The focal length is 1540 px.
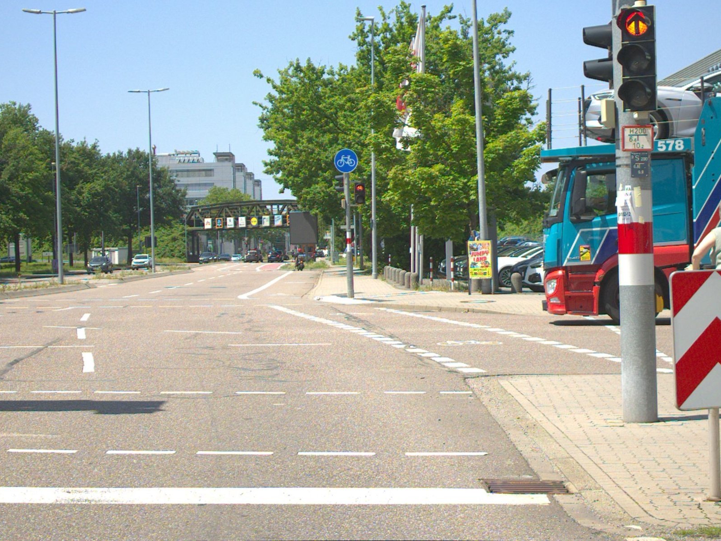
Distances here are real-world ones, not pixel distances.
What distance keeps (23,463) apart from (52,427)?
186cm

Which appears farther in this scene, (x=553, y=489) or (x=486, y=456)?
(x=486, y=456)

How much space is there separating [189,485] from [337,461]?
1346mm

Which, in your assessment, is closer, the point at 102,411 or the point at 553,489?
the point at 553,489

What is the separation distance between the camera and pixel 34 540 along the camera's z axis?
308 inches

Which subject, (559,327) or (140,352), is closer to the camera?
(140,352)

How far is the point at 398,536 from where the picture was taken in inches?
312

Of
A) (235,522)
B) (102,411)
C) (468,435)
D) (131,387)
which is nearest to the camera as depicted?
(235,522)

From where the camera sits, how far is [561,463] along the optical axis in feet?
34.6

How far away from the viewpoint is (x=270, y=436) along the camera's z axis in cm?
1177

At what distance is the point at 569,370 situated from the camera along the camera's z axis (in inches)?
671

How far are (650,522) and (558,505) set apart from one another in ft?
2.40

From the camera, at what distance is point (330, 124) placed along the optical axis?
73078 mm

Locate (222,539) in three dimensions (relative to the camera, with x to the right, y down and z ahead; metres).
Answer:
(-0.70, 1.35, 7.83)

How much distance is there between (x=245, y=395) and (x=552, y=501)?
5.97 m

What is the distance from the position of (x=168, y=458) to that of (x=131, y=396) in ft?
13.2

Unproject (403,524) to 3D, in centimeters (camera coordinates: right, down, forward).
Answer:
(23, 135, 827)

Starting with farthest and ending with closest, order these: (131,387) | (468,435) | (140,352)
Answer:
1. (140,352)
2. (131,387)
3. (468,435)

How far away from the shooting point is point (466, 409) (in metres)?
13.6

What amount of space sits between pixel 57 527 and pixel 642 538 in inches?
121

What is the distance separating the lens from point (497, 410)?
13603 mm

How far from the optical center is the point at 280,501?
8.90 m

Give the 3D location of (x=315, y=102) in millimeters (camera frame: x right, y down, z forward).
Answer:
(-2107, -7747, 71705)
